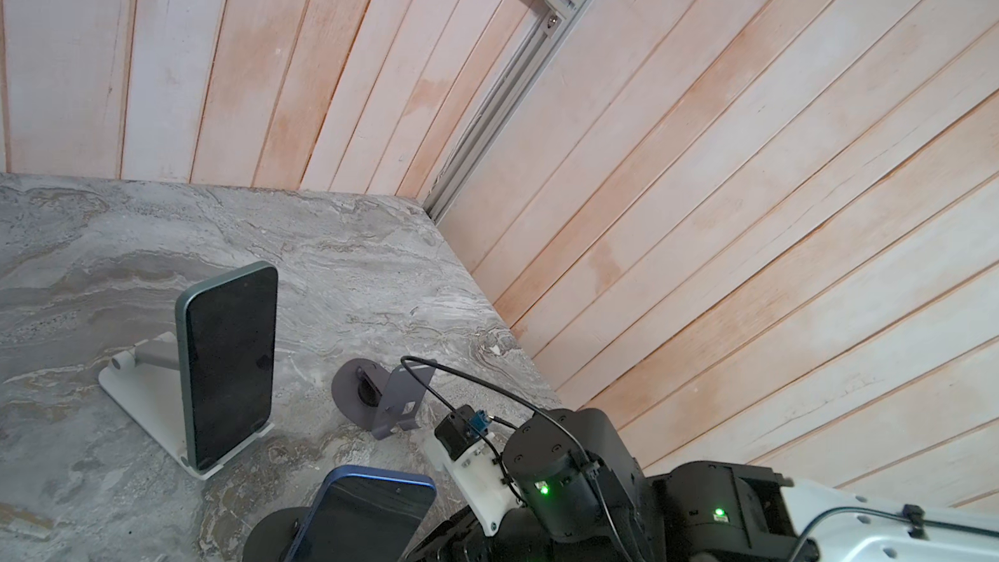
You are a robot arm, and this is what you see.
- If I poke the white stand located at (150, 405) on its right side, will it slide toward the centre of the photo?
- no
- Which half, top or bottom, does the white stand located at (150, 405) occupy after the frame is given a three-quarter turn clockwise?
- bottom
